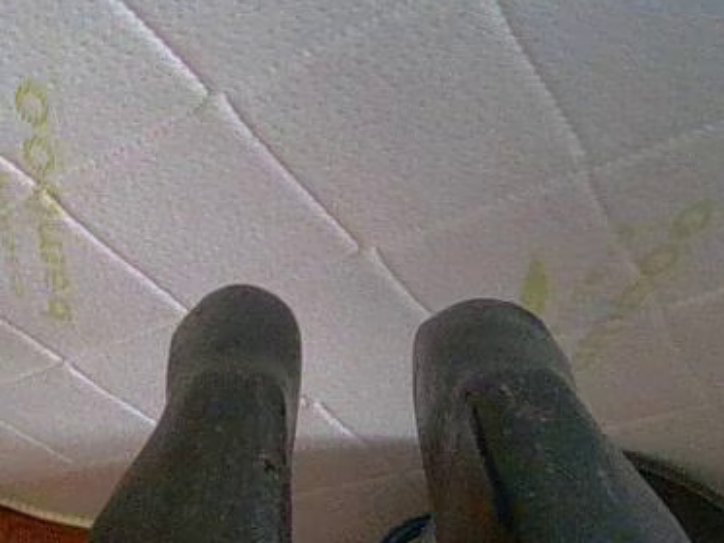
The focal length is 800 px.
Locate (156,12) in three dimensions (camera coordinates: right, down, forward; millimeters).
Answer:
(-76, -95, 287)

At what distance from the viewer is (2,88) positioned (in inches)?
12.47

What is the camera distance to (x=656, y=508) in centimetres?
6.3

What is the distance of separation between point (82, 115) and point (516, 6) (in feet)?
0.586

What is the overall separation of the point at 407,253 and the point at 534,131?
0.292 ft

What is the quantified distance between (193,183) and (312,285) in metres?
0.084

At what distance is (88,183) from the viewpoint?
357mm

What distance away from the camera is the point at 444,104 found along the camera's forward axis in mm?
313

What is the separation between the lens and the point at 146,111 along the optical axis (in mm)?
323

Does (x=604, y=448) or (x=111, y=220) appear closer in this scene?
(x=604, y=448)

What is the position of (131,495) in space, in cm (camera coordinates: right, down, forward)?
(-1.9, 1.8, 6.3)

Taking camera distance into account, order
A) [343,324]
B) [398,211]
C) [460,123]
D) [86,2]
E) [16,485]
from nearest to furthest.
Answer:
[86,2], [460,123], [398,211], [343,324], [16,485]

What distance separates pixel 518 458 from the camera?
6.7 cm

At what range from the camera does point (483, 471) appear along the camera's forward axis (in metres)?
0.068

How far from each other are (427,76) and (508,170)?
0.059 meters

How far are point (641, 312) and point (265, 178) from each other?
19.9cm

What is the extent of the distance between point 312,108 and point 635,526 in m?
0.273

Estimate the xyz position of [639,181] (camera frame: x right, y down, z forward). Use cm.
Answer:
(11.5, -3.7, 33.9)

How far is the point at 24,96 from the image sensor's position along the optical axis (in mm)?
319

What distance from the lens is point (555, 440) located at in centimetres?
6.8

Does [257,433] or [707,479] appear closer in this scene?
[257,433]

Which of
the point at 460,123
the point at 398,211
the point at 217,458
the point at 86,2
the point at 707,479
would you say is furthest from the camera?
the point at 707,479

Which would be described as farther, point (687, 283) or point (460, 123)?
point (687, 283)
